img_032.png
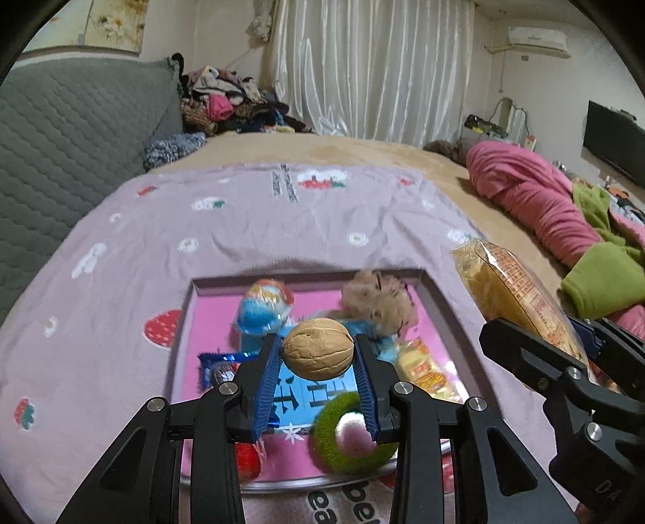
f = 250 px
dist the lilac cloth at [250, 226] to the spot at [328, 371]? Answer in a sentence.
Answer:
As the crow flies, the lilac cloth at [250, 226] to the spot at [328, 371] is 34.5 centimetres.
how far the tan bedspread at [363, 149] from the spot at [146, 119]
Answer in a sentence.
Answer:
Measured point to point, the tan bedspread at [363, 149] and the spot at [146, 119] are 101.9 centimetres apart.
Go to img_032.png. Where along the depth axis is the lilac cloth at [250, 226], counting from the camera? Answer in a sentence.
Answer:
The z-distance from the camera to the lilac cloth at [250, 226] is 40.3 centimetres.
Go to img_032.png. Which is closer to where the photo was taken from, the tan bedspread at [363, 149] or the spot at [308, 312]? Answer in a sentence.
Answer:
In the comparison between the tan bedspread at [363, 149] and the spot at [308, 312], the closer to the camera is the spot at [308, 312].
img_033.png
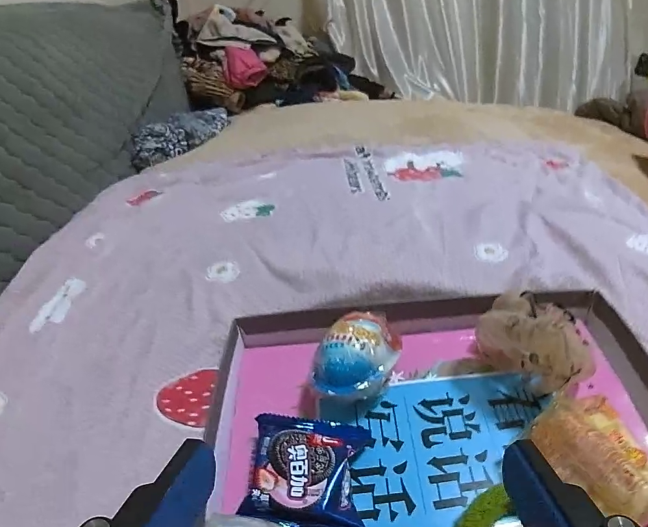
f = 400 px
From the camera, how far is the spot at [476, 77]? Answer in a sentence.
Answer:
The range from the camera to the spot at [476, 77] is 218.6 centimetres.
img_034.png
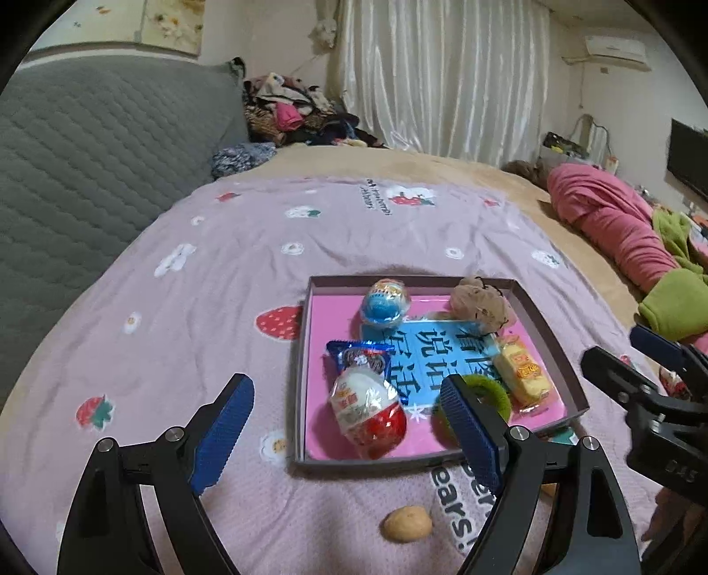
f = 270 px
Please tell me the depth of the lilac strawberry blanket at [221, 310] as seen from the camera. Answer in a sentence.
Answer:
In camera coordinates, the lilac strawberry blanket at [221, 310] has a depth of 32.5 centimetres.
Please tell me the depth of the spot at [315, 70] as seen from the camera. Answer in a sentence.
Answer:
The camera's distance to the spot at [315, 70] comes out to 174.0 centimetres.
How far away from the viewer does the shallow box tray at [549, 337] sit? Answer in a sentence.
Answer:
From the look of it, the shallow box tray at [549, 337] is 28.1 centimetres from the camera.
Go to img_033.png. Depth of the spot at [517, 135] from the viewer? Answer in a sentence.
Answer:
The spot at [517, 135] sits 87.8 centimetres from the camera.
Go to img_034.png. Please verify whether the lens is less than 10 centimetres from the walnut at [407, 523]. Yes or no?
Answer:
No.
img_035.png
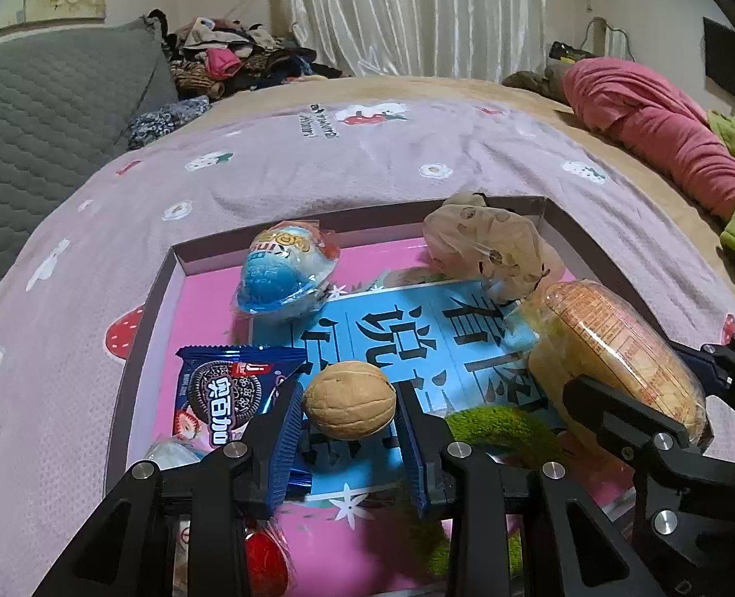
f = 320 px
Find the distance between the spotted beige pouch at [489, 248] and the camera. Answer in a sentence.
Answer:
The depth of the spotted beige pouch at [489, 248] is 15.9 centimetres.
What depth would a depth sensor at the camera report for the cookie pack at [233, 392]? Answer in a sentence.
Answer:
The distance from the camera to the cookie pack at [233, 392] is 12.7 centimetres.
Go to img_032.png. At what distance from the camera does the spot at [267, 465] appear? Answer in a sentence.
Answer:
The camera sees the spot at [267, 465] at a depth of 15.8 centimetres.
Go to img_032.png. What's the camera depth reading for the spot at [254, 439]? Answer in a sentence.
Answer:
The estimated depth of the spot at [254, 439] from the camera is 6.6 centimetres.
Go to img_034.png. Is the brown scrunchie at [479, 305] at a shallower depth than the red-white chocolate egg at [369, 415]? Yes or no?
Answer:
No.
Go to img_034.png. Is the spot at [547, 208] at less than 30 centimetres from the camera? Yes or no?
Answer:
No.
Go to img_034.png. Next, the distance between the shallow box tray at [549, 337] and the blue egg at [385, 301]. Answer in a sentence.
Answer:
Measured in 3D, the distance from the shallow box tray at [549, 337] to the blue egg at [385, 301] is 22.5 centimetres.
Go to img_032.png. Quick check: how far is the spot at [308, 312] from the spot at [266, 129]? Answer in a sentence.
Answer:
Measured in 3D, the distance from the spot at [308, 312] to the spot at [266, 129] is 156.4 centimetres.
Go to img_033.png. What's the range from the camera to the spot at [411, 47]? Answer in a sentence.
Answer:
The distance from the camera to the spot at [411, 47] is 206.5 centimetres.
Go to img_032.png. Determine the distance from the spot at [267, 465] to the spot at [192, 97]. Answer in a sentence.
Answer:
As the crow flies, the spot at [267, 465] to the spot at [192, 97] is 183.4 centimetres.
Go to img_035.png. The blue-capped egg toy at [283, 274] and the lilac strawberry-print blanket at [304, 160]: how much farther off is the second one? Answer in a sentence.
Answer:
Relative to the blue-capped egg toy at [283, 274], the lilac strawberry-print blanket at [304, 160] is further back by 18.5 centimetres.
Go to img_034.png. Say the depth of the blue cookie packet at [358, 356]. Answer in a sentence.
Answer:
The distance from the camera to the blue cookie packet at [358, 356] is 25.9 centimetres.
